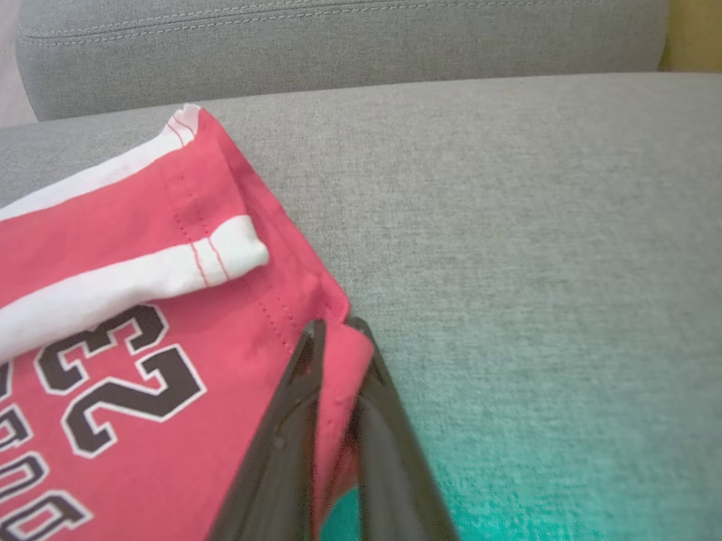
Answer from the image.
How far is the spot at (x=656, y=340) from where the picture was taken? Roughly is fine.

10 centimeters

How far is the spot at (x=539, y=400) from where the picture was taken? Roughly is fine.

9 centimeters

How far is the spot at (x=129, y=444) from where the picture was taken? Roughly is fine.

7 centimeters

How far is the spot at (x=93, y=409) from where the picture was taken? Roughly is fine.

8 centimeters

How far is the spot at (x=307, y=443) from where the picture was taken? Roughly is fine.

6 centimeters

